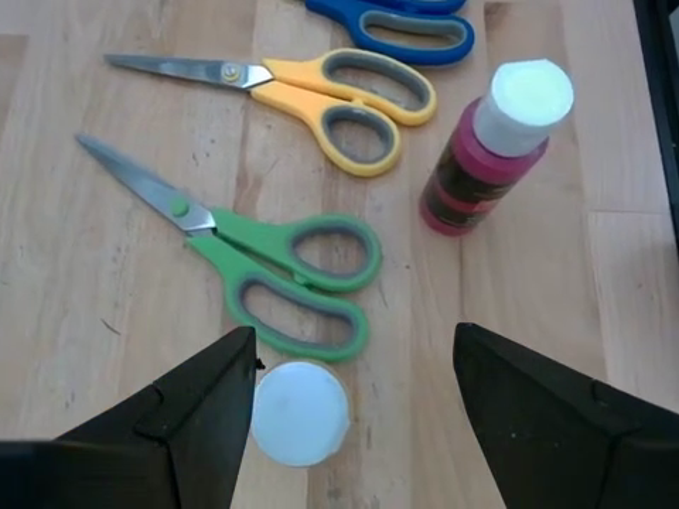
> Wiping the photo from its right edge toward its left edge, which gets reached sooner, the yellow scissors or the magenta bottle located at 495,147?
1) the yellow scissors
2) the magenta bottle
2)
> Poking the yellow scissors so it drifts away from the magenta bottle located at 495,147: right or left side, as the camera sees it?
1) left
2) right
2)
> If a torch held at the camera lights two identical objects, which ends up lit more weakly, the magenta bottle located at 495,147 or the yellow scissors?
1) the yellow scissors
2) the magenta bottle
1)
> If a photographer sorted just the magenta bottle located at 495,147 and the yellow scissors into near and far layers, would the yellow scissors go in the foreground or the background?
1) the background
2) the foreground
1)
